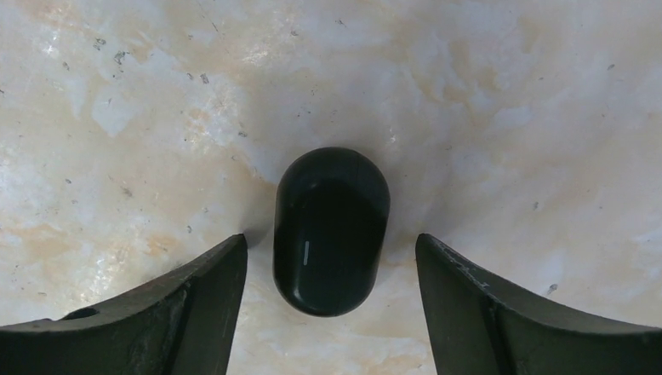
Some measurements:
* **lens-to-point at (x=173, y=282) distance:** 9.3 centimeters
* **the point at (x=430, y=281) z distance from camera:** 12.4 centimeters
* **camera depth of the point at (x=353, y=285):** 12.9 centimeters
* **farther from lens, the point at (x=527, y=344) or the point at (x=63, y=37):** the point at (x=63, y=37)
